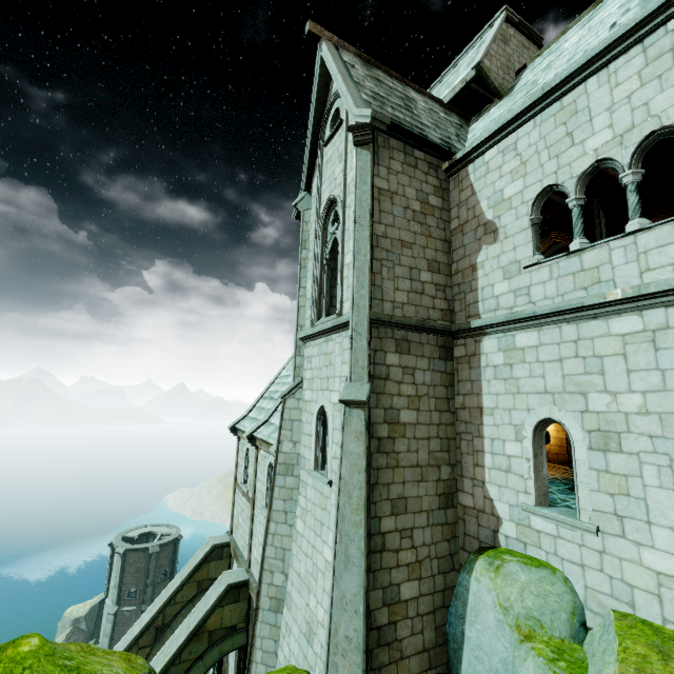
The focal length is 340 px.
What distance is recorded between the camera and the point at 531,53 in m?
14.6

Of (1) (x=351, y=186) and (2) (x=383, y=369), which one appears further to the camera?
(1) (x=351, y=186)

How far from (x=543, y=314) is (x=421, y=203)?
15.7 ft

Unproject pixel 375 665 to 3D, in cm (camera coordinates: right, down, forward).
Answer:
(80, 683, 702)

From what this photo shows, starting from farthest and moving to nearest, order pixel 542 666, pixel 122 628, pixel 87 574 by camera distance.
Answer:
1. pixel 87 574
2. pixel 122 628
3. pixel 542 666

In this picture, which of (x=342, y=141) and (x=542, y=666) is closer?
(x=542, y=666)

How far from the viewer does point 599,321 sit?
21.5ft

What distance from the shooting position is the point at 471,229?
965 cm

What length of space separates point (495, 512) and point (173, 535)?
140ft

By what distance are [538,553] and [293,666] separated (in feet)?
21.4

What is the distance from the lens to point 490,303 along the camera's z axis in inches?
347

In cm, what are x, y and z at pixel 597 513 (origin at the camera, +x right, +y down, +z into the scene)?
(482, 327, 624)

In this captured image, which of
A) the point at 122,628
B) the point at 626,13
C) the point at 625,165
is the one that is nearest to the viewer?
the point at 625,165

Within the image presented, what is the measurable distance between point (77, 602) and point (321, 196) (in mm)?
86317

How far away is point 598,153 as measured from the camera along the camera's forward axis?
271 inches

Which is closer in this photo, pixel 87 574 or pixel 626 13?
pixel 626 13

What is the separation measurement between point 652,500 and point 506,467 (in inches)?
105

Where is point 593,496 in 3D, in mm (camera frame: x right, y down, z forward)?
(4812, 2994, 6324)

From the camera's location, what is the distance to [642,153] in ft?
20.8

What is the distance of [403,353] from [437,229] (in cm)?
408

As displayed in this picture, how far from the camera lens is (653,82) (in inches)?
245

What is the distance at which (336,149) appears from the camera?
11.1m

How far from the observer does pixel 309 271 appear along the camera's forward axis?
1195 centimetres
